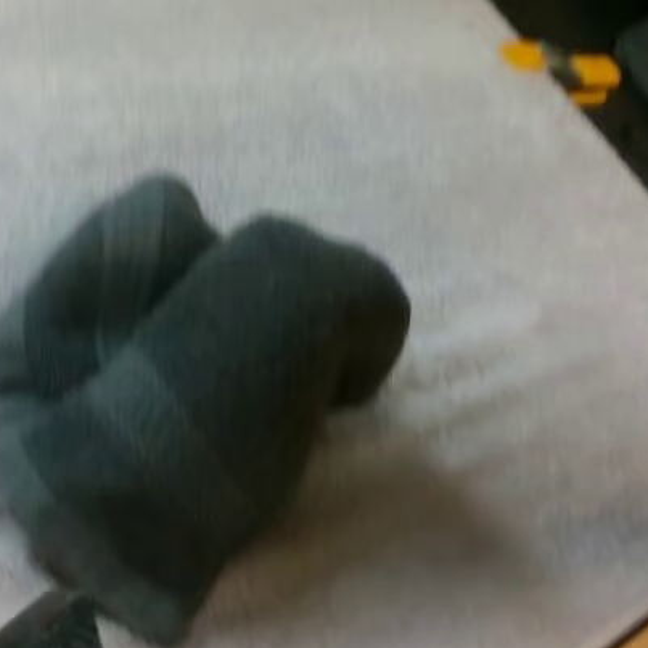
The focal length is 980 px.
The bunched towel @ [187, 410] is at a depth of 34.8 centimeters.
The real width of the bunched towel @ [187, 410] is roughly 14.1 centimeters.
